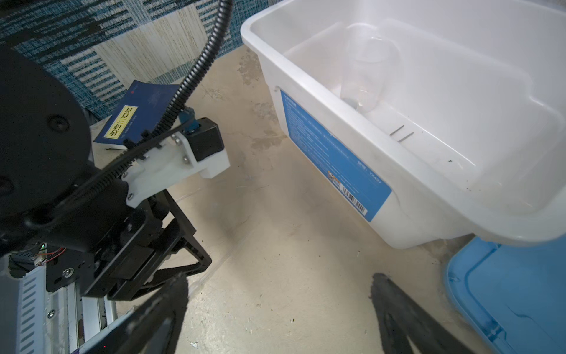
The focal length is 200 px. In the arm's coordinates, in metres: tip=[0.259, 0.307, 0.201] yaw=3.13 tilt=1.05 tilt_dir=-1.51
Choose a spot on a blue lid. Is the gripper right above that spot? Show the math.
Blue lid: at (506, 283)
Going straight down, the gripper lands at: (296, 303)
Gap right in the picture ≈ 0.238 m
Gap up in the picture ≈ 0.016 m
Picture right, in the arm's axes = (cos(yaw), sin(yaw)) = (cos(3.13), sin(3.13)) = (-1.000, 0.012)
Picture up, in the arm's axes = (-sin(yaw), cos(yaw)) = (-0.012, -1.000)
Move = gap right · picture right + gap up · picture up = 0.238 · (-1.000, 0.012) + 0.016 · (-0.012, -1.000) = (-0.238, -0.013) m
New position = tip + move = (0.259, 0.307) + (-0.238, -0.013) = (0.021, 0.294) m
Distance to move = √((-0.238)² + (-0.013)²) = 0.238 m
Lined up (within 0.02 m)? 0.238 ≥ 0.02, so no
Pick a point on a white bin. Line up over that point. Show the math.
White bin: at (474, 175)
Going straight down, the gripper lands at: (296, 303)
Gap right in the picture ≈ 0.267 m
Gap up in the picture ≈ 0.147 m
Picture right, in the arm's axes = (cos(yaw), sin(yaw)) = (cos(3.13), sin(3.13)) = (-1.000, 0.012)
Picture up, in the arm's axes = (-sin(yaw), cos(yaw)) = (-0.012, -1.000)
Move = gap right · picture right + gap up · picture up = 0.267 · (-1.000, 0.012) + 0.147 · (-0.012, -1.000) = (-0.269, -0.144) m
New position = tip + move = (0.259, 0.307) + (-0.269, -0.144) = (-0.010, 0.163) m
Distance to move = √((-0.269)² + (-0.144)²) = 0.305 m
Lined up before the move (within 0.02 m)? 0.305 ≥ 0.02, so no
